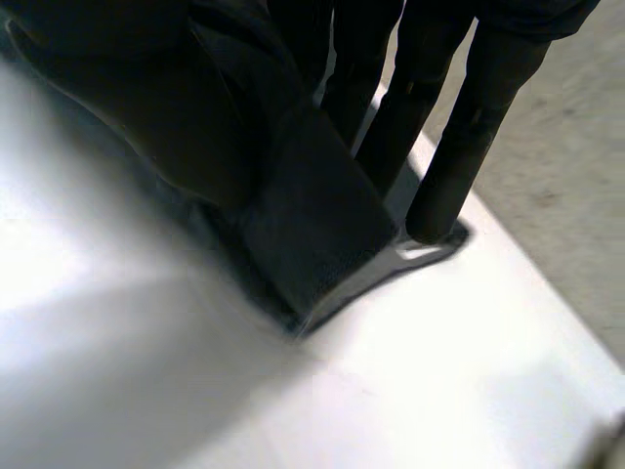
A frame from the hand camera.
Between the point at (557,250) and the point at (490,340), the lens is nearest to the point at (490,340).
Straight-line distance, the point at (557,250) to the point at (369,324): 39.3 cm.
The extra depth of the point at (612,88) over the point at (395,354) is 21.1 cm.
